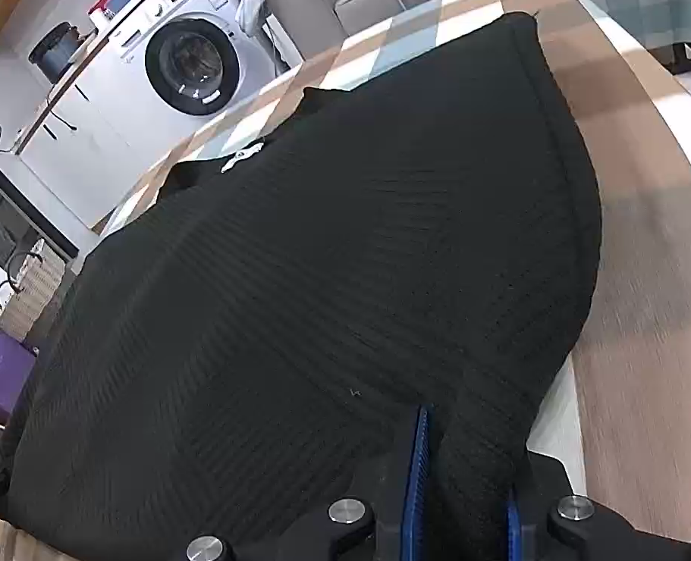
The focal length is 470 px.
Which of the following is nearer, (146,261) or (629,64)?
(629,64)

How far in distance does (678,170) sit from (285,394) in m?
0.182

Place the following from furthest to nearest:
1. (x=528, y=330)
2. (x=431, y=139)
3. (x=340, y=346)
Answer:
(x=431, y=139), (x=340, y=346), (x=528, y=330)

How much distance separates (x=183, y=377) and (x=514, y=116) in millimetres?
198

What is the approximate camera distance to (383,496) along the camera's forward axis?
0.085m

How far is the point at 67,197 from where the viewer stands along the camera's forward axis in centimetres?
267.1

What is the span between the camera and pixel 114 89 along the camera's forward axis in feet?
6.691

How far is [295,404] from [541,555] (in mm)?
114

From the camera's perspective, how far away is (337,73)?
470mm

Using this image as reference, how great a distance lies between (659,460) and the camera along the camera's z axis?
0.099 metres

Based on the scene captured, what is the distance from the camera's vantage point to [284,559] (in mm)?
67

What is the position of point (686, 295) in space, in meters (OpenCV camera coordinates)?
(0.110, 0.004, 0.122)

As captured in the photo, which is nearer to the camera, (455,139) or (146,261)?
(455,139)

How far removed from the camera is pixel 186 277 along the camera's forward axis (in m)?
0.274

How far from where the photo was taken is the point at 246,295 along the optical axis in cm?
22.2

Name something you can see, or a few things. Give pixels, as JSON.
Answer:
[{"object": "small white label", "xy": [241, 155]}]

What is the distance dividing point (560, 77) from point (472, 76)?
0.059 metres

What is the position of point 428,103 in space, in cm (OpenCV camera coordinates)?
(4.2, -9.9, 24.5)
